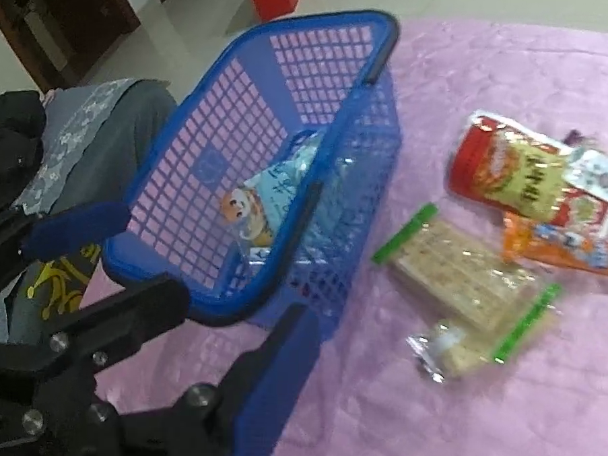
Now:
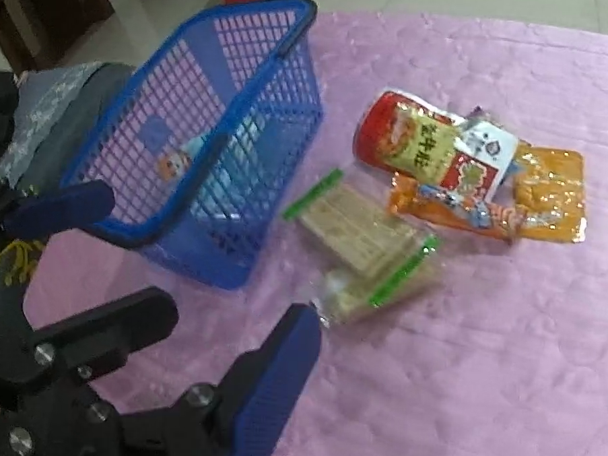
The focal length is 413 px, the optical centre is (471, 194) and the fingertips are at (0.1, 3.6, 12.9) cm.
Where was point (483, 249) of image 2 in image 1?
[597, 289]
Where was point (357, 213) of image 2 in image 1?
[462, 255]
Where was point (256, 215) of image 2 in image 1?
[342, 257]
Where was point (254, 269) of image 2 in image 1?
[344, 318]
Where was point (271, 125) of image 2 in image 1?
[357, 160]
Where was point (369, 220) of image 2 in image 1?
[479, 265]
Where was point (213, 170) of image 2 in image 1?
[309, 224]
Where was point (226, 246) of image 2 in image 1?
[310, 294]
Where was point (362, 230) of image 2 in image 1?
[472, 276]
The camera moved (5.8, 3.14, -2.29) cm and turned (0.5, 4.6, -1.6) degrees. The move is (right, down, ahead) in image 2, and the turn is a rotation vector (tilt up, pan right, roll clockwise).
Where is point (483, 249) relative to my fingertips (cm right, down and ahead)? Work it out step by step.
In image 1: (597, 289)
Lens distortion: too large to triangulate
Depth by eye ≈ 31.2 cm
Right of the camera = (x - centre x) × depth / focal length = (483 - 471) × 31.2 / 413 = 0.9 cm
Down from the camera = (y - centre y) × depth / focal length = (249 - 194) × 31.2 / 413 = 4.2 cm
From the fingertips = (right, down, depth) - fingertips = (0.9, 4.2, 31.2) - (0.1, 3.6, 12.9) = (0.8, 0.6, 18.3) cm
Would the fingertips close on that exact spot? no
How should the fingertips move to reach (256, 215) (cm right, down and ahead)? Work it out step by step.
In image 1: (342, 257)
Lens distortion: too large to triangulate
Depth by eye ≈ 30.1 cm
Right of the camera ≈ -17.3 cm
Down from the camera ≈ 1.6 cm
From the fingertips = (right, down, depth) - fingertips = (-17.3, 1.6, 30.1) - (0.1, 3.6, 12.9) = (-17.4, -2.0, 17.2) cm
Would the fingertips close on that exact spot? no
